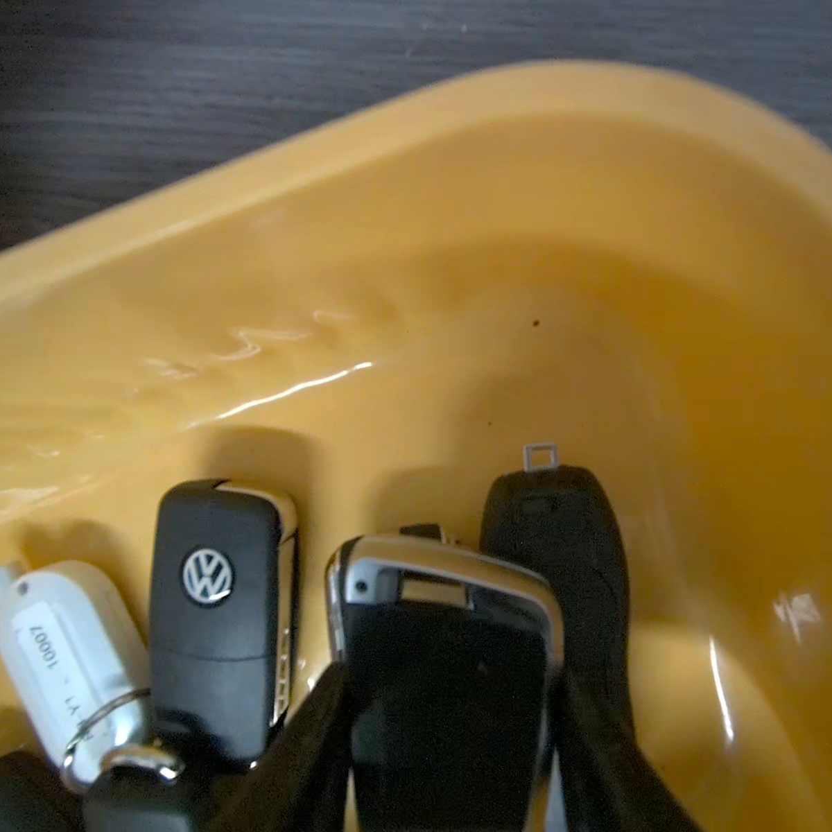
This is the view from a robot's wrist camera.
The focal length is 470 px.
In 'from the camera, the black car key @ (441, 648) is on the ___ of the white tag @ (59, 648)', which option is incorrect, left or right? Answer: Left
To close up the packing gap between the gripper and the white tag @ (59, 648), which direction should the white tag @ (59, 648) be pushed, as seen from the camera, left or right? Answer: Right
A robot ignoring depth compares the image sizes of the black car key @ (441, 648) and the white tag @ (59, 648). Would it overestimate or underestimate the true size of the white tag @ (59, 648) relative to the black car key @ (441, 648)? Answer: Underestimate
